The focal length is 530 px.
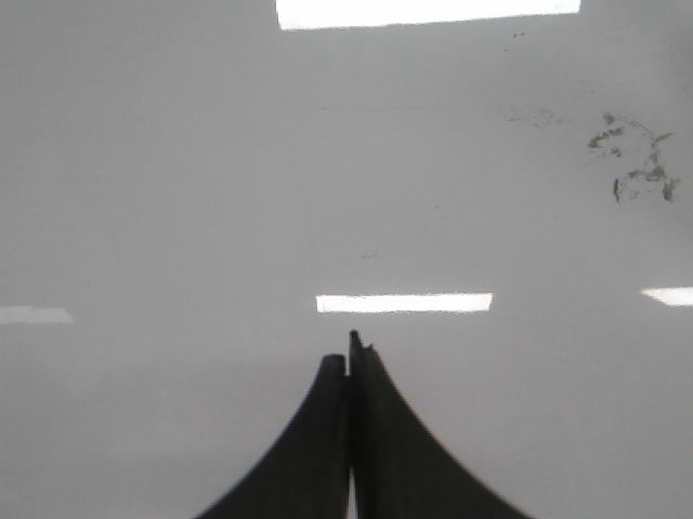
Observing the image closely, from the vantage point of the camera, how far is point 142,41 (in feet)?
1.18

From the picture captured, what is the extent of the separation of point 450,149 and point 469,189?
2.9 cm

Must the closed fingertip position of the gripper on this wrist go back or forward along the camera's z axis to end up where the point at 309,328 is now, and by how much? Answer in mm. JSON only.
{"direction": "forward", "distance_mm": 207}

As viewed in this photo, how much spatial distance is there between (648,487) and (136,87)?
39.1 centimetres

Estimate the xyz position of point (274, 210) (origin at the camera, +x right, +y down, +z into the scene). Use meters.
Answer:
(-0.044, -0.023, 0.338)

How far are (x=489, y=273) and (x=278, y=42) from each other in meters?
0.20

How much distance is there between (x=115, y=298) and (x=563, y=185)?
0.29 m

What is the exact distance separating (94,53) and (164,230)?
0.13 metres

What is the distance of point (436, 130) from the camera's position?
343 mm

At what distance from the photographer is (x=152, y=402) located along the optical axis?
319mm

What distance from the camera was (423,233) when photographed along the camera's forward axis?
0.33 m

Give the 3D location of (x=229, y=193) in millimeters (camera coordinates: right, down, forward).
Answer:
(-73, -35, 342)

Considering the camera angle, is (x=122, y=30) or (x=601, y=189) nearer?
(x=601, y=189)

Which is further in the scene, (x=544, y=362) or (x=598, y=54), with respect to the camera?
(x=598, y=54)

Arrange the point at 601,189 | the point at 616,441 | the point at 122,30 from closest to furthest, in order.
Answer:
the point at 616,441, the point at 601,189, the point at 122,30

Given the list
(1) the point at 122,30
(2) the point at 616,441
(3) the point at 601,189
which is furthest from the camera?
(1) the point at 122,30

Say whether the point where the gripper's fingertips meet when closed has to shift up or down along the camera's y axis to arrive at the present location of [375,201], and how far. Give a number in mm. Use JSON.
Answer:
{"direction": "up", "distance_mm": 61}

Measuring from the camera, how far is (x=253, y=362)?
0.32 meters

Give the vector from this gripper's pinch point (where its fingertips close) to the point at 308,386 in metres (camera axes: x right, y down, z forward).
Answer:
(-0.024, 0.051, 0.201)

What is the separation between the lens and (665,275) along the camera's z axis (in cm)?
32.1

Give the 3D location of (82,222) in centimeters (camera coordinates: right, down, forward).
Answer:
(-16.6, -1.6, 34.3)

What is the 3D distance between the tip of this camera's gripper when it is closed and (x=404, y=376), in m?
0.21

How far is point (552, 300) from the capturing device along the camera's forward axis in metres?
0.32

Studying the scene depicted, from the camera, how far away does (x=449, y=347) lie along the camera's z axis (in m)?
0.32

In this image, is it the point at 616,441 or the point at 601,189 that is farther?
the point at 601,189

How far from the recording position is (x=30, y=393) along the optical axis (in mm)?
324

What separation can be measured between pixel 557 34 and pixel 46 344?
1.240 feet
